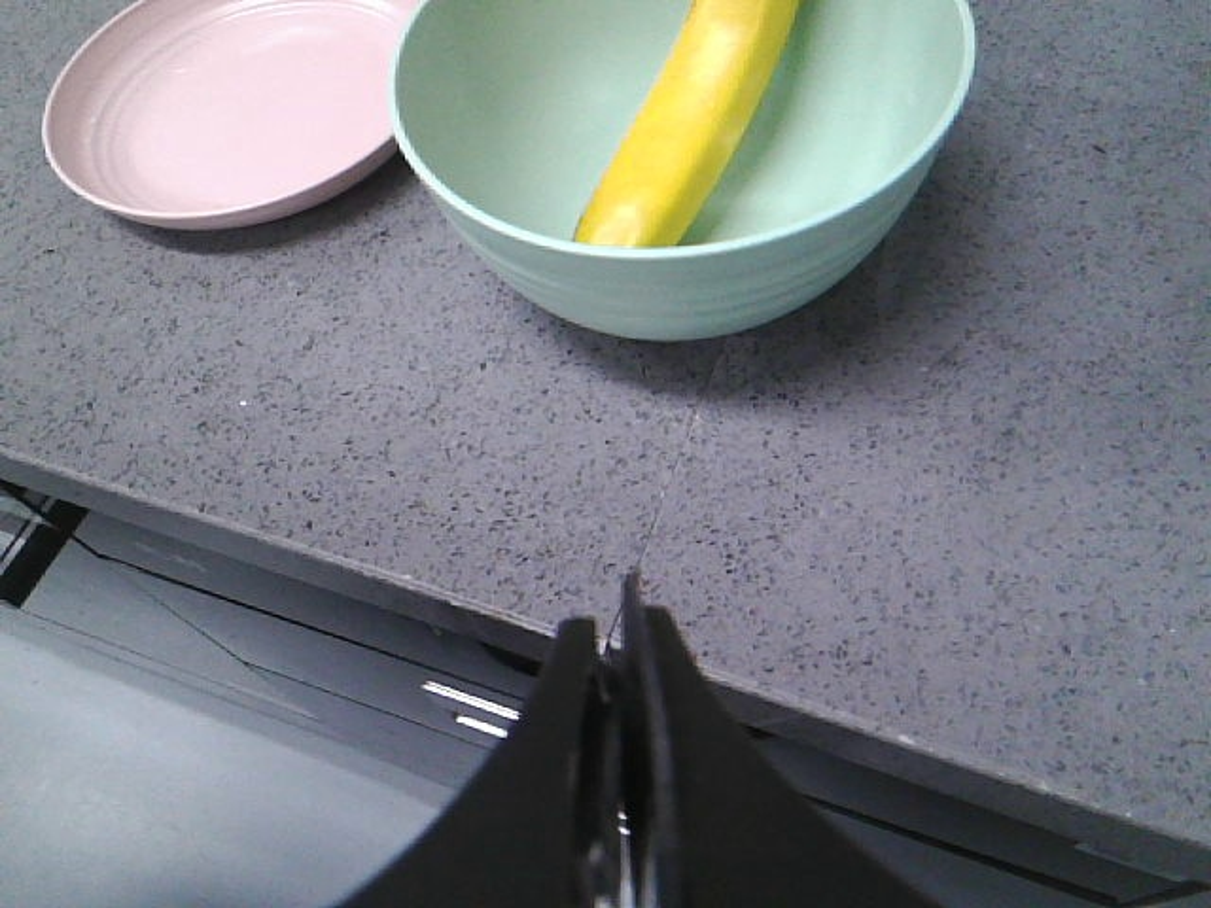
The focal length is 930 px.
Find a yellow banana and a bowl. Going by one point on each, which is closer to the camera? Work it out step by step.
Yellow banana: at (674, 152), depth ≈ 34.3 cm
Bowl: at (519, 95), depth ≈ 38.1 cm
Comparison: 34.3 < 38.1
Answer: yellow banana
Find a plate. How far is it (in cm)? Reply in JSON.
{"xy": [203, 114], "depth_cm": 46.2}
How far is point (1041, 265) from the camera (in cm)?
36.4
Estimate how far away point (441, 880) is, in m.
0.06
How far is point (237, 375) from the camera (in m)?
0.38
